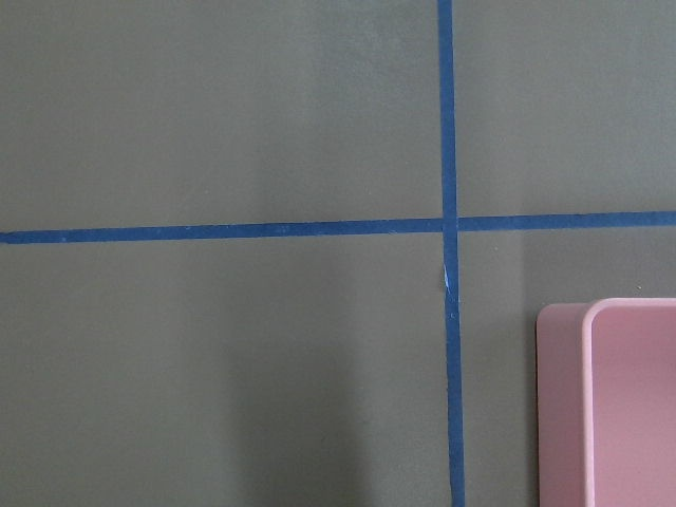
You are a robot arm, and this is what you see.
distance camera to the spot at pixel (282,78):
362mm
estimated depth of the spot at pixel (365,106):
356mm
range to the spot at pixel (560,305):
310mm
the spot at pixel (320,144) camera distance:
358mm
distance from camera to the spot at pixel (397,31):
356mm
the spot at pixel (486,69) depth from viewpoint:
350mm
